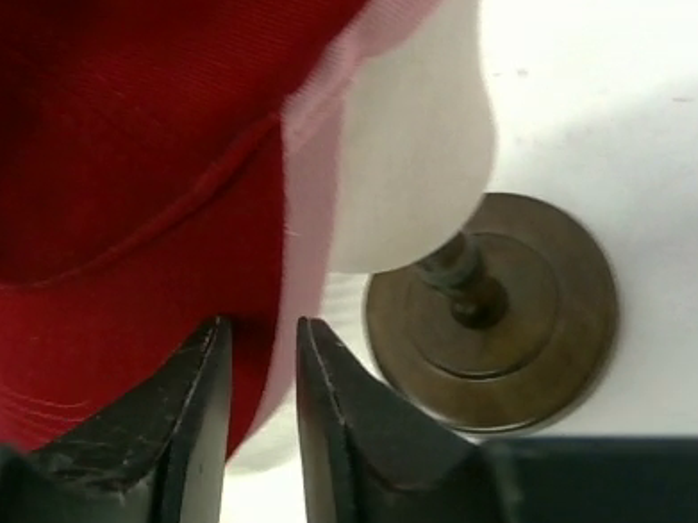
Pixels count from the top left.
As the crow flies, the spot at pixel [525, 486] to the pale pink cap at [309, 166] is 0.113 metres.
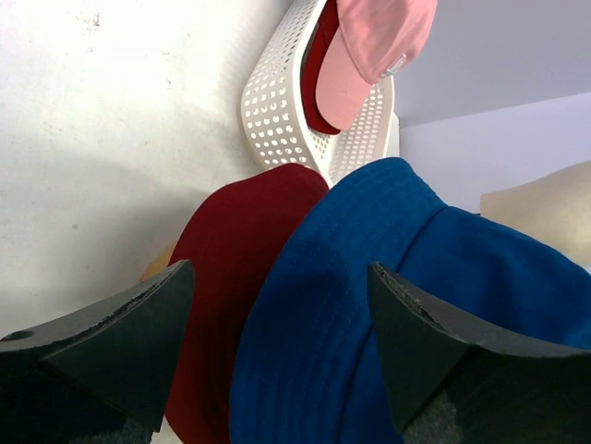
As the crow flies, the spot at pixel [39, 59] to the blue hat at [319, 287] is 0.220 metres.
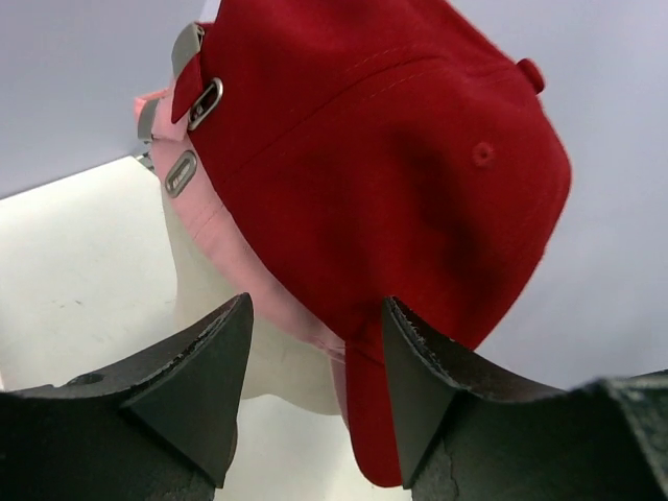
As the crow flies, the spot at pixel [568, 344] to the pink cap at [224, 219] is 0.653 metres.
